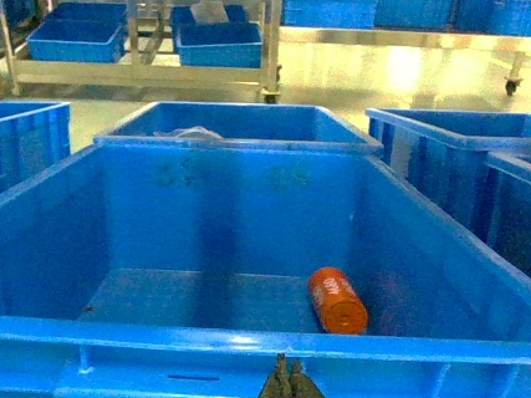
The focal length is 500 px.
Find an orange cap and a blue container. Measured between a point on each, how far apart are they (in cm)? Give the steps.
Orange cap: pixel (340, 310), depth ≈ 48.6 cm
Blue container: pixel (64, 357), depth ≈ 19.6 cm
Difference in the image plane ≈ 17.4 cm
Depth difference = 48.6 − 19.6 = 29.0 cm
Straight-line distance = √(difference in the image plane² + depth difference²) = √(17.4² + 29.0²) = 33.8 cm
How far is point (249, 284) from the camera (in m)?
0.597
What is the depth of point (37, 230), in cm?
40.3
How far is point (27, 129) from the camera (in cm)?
81.6
